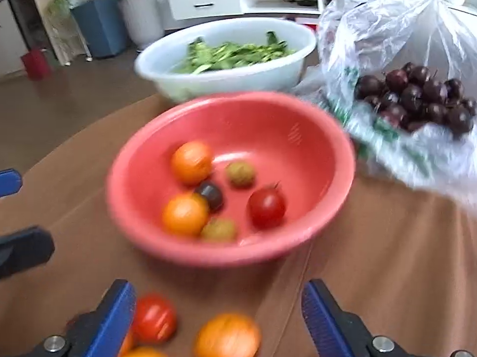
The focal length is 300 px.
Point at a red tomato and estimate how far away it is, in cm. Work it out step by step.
Location: (266, 205)
Edges: (249, 214), (286, 201)
Apparent size = sqrt((286 - 249)^2 + (214 - 201)^2) = 39 px
True size: about 3.1 cm
Distance from the camera = focal length * true size / apparent size = 300 * 3.1 / 39 = 23.8 cm
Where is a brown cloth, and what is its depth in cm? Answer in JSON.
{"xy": [431, 278], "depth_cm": 18.4}
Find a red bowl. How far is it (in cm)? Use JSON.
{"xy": [294, 145], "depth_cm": 27.7}
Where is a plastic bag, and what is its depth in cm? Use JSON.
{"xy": [379, 29], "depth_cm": 24.0}
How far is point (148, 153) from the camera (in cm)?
27.7
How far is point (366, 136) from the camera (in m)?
0.226
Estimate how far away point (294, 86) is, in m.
0.325
